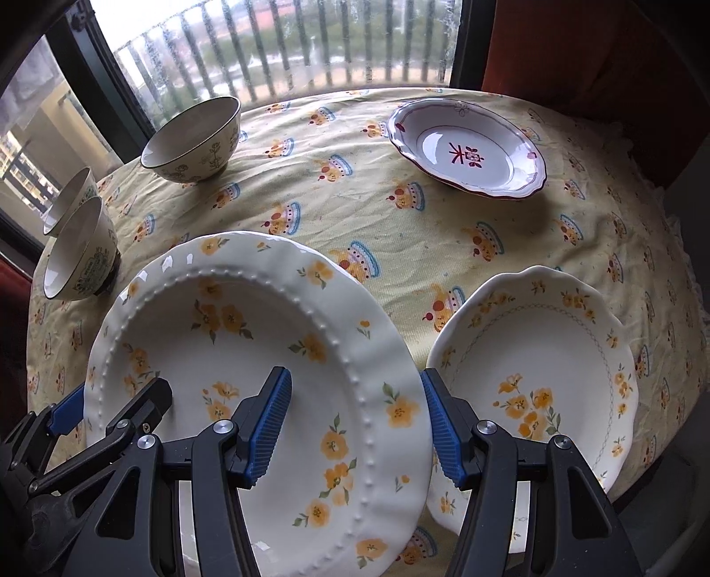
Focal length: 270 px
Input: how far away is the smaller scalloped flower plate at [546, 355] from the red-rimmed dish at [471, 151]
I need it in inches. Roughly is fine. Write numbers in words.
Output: Nine inches
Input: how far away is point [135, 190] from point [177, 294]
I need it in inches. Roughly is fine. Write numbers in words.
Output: Thirteen inches
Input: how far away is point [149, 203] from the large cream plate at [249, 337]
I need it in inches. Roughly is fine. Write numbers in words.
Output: Eleven inches
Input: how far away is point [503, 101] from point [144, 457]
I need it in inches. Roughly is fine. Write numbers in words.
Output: Twenty-two inches
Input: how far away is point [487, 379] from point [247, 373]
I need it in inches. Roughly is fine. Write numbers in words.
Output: Six inches
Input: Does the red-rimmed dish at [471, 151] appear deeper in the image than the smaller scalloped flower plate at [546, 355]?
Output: Yep
